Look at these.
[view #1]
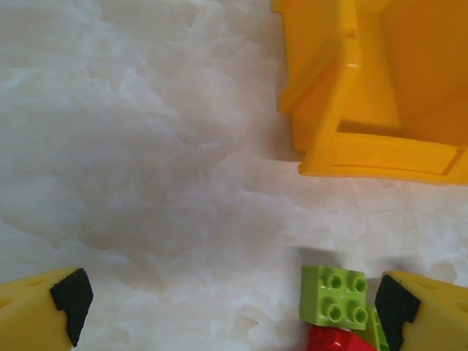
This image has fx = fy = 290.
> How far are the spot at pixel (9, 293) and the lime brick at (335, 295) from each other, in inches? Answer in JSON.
{"value_in": 6.0}
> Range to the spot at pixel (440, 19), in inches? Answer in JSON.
{"value_in": 8.4}
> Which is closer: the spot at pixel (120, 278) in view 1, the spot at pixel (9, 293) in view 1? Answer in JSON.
{"value": "spot at pixel (9, 293) in view 1"}
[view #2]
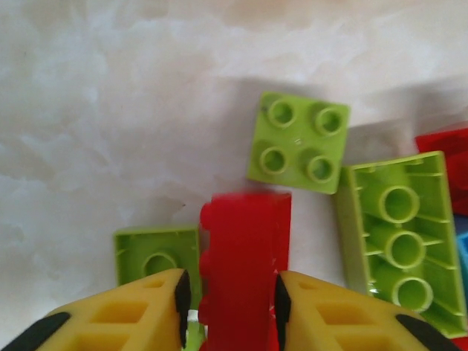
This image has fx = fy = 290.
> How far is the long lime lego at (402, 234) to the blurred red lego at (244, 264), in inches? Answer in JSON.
{"value_in": 2.5}
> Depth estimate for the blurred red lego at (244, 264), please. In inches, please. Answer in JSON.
{"value_in": 3.0}
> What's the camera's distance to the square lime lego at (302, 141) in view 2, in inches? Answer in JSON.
{"value_in": 3.9}
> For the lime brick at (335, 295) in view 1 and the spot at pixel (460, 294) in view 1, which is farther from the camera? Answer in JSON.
{"value": "lime brick at (335, 295) in view 1"}
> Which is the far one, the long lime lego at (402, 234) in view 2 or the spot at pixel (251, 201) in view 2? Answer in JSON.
{"value": "long lime lego at (402, 234) in view 2"}
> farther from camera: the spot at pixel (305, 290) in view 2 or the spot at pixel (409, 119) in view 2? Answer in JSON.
{"value": "spot at pixel (409, 119) in view 2"}
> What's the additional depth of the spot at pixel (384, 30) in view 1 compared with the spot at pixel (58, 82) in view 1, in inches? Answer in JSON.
{"value_in": 3.6}
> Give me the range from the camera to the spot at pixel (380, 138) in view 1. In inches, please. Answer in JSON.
{"value_in": 6.8}
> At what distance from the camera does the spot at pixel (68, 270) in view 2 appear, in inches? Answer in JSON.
{"value_in": 4.8}
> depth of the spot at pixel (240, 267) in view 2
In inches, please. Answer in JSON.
{"value_in": 3.0}
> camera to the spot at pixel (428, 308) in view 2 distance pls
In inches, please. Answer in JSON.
{"value_in": 4.3}
